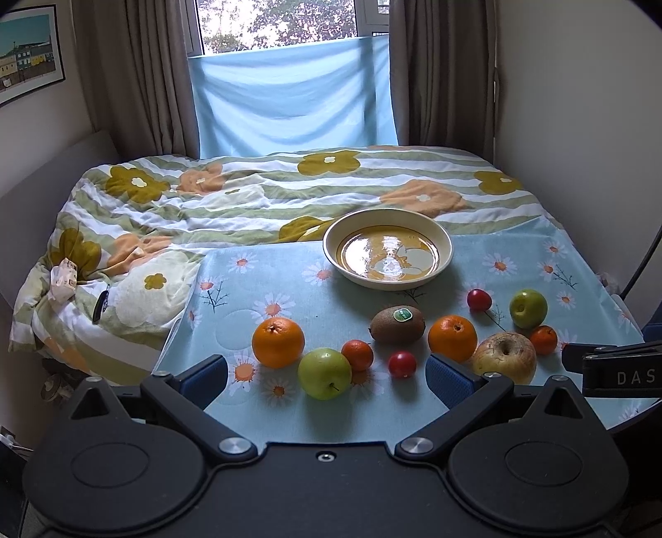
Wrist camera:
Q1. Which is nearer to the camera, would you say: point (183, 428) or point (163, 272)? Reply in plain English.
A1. The nearer to the camera, of point (183, 428) and point (163, 272), is point (183, 428).

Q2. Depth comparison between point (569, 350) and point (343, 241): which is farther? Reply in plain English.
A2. Of point (569, 350) and point (343, 241), the more remote from the camera is point (343, 241).

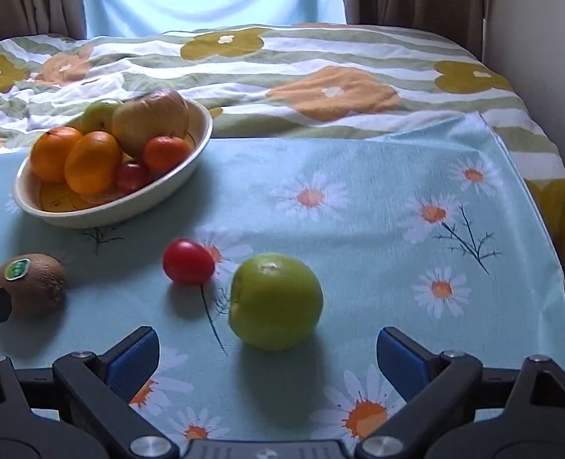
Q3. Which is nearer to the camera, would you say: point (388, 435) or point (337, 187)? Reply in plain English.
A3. The nearer to the camera, of point (388, 435) and point (337, 187), is point (388, 435).

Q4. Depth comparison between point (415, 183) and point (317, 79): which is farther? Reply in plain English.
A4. Of point (415, 183) and point (317, 79), the more remote from the camera is point (317, 79).

